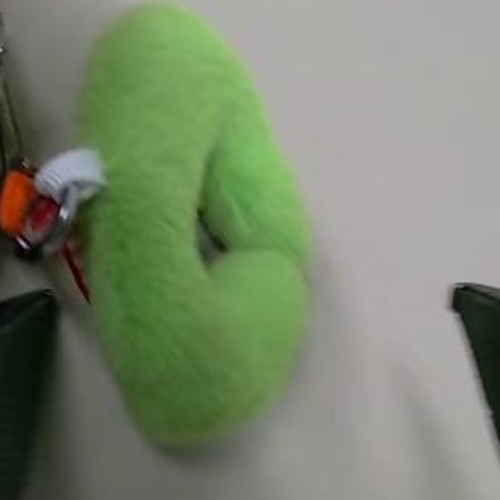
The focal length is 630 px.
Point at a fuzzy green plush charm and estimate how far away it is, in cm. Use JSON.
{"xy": [199, 337], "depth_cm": 9.3}
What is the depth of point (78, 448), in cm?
9.7
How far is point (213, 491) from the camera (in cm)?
10.4
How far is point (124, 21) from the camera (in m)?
0.110
